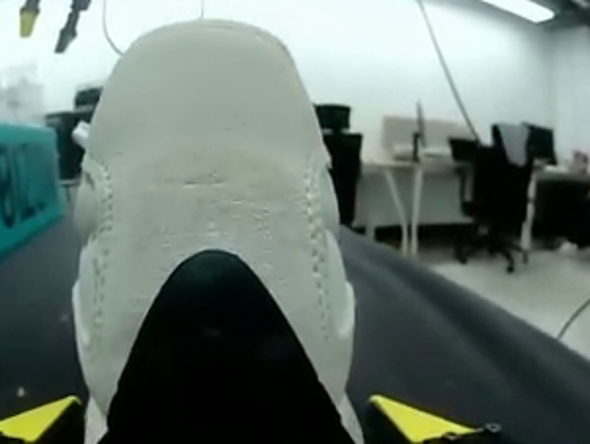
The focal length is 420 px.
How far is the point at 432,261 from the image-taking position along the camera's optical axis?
10.293 ft

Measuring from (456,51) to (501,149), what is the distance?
1596 mm

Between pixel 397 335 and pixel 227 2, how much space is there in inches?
135.36

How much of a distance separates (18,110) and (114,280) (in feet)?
10.146

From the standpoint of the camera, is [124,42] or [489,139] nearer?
[124,42]

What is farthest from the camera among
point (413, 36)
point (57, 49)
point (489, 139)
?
point (489, 139)

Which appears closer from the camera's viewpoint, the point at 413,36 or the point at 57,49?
the point at 57,49

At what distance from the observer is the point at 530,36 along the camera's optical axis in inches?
153.00

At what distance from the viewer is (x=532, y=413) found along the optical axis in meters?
0.132

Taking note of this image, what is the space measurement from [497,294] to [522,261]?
0.928 metres

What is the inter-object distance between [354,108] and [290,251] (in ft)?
11.629

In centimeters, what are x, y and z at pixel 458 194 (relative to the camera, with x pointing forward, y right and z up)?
(385.9, 161.7, 29.5)

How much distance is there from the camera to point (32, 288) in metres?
0.271

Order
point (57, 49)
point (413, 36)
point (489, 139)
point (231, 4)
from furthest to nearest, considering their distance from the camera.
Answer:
point (489, 139), point (413, 36), point (231, 4), point (57, 49)

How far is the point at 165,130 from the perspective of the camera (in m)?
0.082

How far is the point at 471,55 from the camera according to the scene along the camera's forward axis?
3700 millimetres

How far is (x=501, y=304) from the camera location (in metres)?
2.293

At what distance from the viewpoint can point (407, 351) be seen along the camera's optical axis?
188mm

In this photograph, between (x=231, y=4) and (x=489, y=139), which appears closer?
(x=231, y=4)

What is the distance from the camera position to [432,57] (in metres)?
3.591

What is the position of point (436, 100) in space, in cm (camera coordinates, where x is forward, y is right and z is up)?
(365.6, 136.6, 115.6)

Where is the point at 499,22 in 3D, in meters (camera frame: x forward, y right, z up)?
(3.744, 2.296, 2.191)

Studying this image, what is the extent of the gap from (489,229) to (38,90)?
365.7cm
